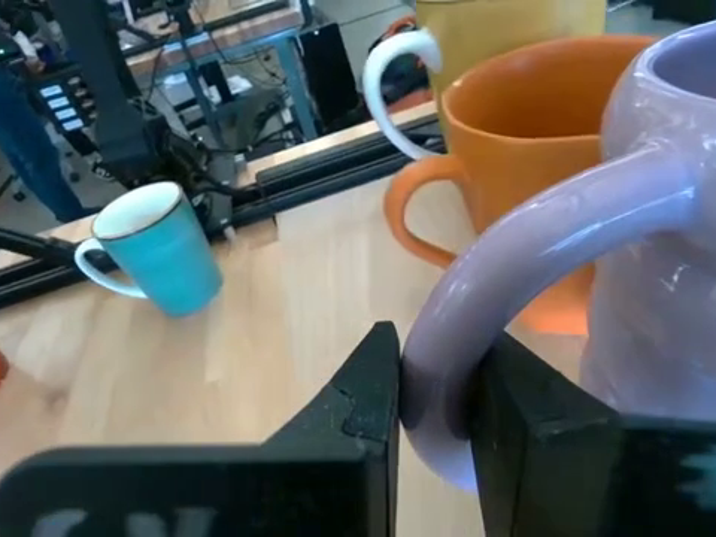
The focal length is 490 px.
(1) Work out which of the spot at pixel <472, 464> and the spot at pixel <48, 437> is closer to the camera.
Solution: spot at pixel <472, 464>
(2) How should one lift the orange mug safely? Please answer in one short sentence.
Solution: Grasp it firmly by its handle and keep it upright to avoid knocking the neighbouring mugs.
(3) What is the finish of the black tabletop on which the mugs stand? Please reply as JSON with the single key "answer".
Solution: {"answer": "The tabletop is not black; it has a light wood finish."}
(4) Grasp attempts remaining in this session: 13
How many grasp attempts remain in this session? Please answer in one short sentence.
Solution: There are 13 grasp attempts remaining in this session.
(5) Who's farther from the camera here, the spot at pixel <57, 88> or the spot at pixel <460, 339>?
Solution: spot at pixel <57, 88>
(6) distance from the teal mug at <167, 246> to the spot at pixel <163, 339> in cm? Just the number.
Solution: 10.2
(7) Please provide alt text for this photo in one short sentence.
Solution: A black gripper is positioned around the handle of a lavender mug, with other colourful mugs nearby.
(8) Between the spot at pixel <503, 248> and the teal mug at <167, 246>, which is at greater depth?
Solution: teal mug at <167, 246>
